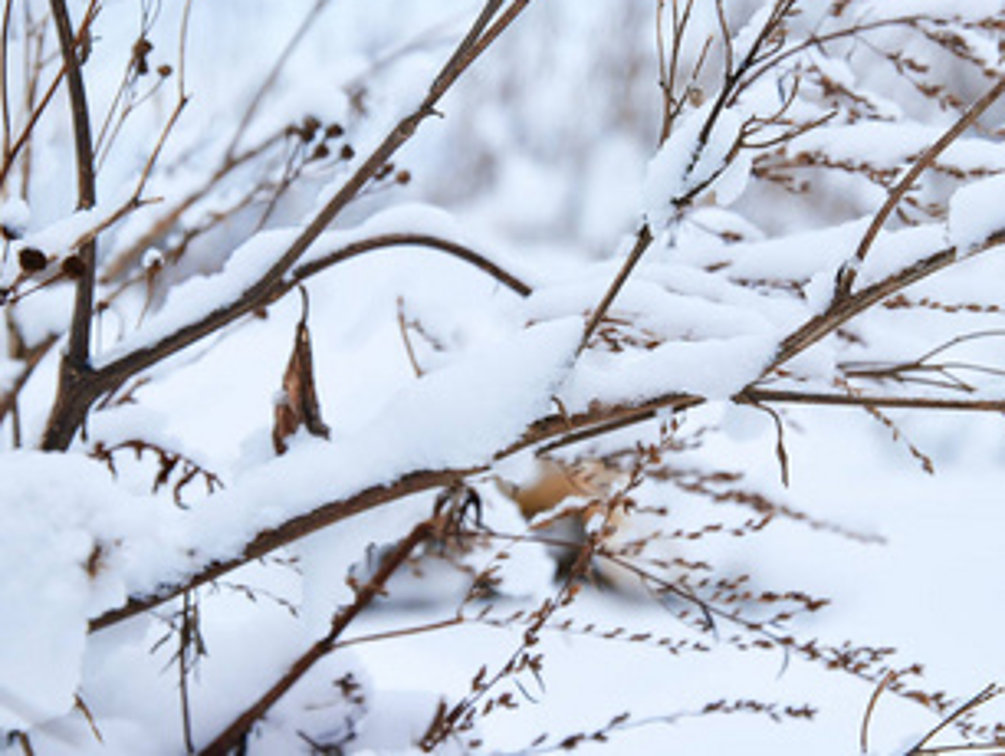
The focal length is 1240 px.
1. Teleop here, how wide is the curved branch near (408, 241) so I can set the jaws?
0.004 meters
2. How far does the brown stem near (369, 169) lie from the point of view of this shot?
A. 0.397 meters B. 0.249 meters
A
